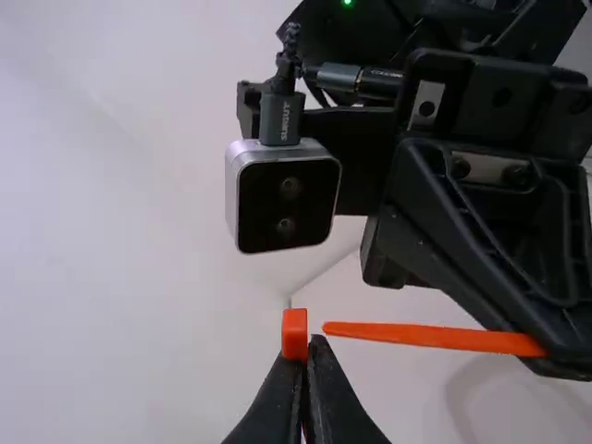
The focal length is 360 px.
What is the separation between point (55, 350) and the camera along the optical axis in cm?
39.2

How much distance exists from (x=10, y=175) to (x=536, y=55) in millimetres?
615

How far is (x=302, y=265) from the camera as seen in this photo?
1017 millimetres

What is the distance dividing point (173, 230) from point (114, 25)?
0.45 metres

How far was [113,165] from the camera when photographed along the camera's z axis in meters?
0.72

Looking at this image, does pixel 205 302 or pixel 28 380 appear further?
pixel 205 302

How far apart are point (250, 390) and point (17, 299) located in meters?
0.38

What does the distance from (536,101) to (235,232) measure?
0.395ft

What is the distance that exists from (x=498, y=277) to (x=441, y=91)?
7.6cm

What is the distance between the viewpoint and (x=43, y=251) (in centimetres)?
46.3

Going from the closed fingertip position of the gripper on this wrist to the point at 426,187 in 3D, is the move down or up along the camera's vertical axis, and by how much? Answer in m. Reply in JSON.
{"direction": "up", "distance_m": 0.047}

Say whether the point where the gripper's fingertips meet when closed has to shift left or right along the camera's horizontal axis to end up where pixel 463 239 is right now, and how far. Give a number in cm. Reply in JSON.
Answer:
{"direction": "right", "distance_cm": 4.5}

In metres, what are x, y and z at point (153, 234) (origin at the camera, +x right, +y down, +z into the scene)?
(-0.287, 0.017, 0.685)

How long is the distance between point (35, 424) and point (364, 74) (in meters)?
0.41

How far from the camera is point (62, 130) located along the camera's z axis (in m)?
0.66

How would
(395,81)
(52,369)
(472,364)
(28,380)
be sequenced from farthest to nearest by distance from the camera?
(472,364), (52,369), (28,380), (395,81)

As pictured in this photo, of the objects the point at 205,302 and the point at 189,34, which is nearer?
the point at 205,302

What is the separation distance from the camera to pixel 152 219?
0.71 m

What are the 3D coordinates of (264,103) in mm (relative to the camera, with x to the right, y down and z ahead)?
(-14, -44, 131)

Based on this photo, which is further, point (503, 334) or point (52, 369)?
point (52, 369)

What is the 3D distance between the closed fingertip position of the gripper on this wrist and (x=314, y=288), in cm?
90.9

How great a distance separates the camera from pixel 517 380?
45.9 cm

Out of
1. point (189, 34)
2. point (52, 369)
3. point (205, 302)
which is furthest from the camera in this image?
point (189, 34)

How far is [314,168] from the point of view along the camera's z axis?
13.7 centimetres

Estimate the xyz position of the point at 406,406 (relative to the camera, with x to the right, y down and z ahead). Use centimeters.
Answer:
(15.4, 27.2, 53.8)

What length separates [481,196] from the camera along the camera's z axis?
0.409 feet

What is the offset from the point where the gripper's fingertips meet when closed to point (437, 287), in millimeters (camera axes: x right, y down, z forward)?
(42, -15, 20)
